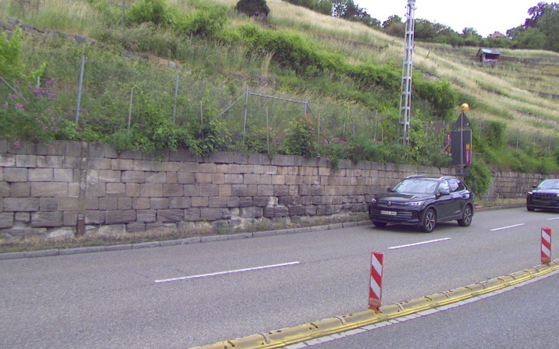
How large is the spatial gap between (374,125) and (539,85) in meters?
66.4

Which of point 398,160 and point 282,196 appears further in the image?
point 398,160

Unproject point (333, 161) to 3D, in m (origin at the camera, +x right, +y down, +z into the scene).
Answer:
(1.74, -0.42, 14.71)

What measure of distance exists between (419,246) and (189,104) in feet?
22.1

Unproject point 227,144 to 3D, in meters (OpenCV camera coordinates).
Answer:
(-1.46, -0.79, 12.24)

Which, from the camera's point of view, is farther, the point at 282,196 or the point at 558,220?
the point at 558,220

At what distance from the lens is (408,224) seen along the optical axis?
572 inches

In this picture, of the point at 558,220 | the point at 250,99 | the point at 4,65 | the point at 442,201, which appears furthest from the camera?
the point at 558,220

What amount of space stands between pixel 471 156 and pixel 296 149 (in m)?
14.8

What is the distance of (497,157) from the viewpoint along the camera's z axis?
2641cm

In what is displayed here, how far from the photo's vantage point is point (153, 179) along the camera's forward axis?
10.5m

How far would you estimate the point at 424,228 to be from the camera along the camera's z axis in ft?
45.5

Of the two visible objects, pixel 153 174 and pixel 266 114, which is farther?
pixel 266 114

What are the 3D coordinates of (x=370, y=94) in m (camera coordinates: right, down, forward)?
(4.99, -4.30, 25.36)

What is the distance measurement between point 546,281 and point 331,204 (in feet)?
24.5

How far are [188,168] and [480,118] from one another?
22.2 m

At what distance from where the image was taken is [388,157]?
18.0m

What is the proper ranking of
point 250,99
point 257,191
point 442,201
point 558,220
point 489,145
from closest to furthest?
1. point 257,191
2. point 442,201
3. point 250,99
4. point 558,220
5. point 489,145

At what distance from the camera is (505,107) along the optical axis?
41.6 meters

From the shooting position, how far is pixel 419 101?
2913cm

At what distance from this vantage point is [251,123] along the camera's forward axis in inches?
531

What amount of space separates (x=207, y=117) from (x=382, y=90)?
58.1 ft

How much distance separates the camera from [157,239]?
9920mm
